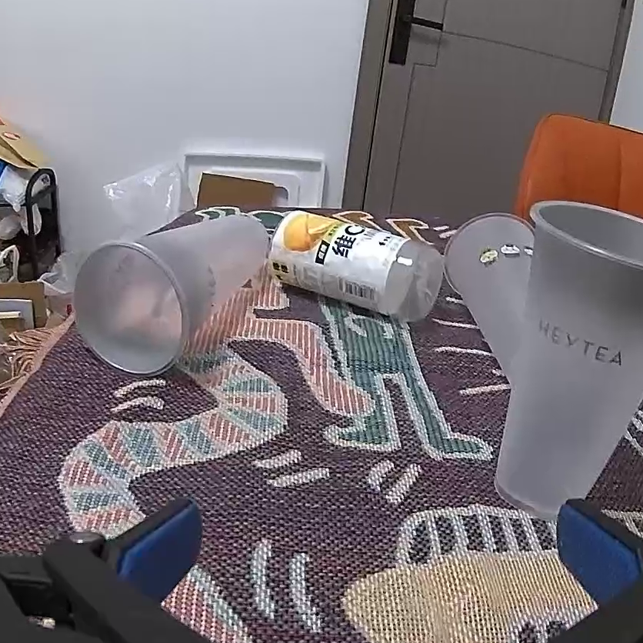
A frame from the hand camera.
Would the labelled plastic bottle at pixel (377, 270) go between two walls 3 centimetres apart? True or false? False.
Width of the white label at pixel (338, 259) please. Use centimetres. The white label at pixel (338, 259) has a width of 5.8 centimetres.
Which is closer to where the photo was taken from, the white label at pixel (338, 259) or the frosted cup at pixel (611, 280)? Of the white label at pixel (338, 259) and the frosted cup at pixel (611, 280), the camera is closer to the frosted cup.
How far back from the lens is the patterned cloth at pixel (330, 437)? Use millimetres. Relative to the camera, the patterned cloth at pixel (330, 437) sits at a depth of 319 millimetres.
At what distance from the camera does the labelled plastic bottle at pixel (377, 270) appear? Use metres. The camera is separated from the labelled plastic bottle at pixel (377, 270) by 0.412 metres.
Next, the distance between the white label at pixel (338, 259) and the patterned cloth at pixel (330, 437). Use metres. Taking depth into account, the white label at pixel (338, 259) and the patterned cloth at pixel (330, 437) are 0.158 metres apart.
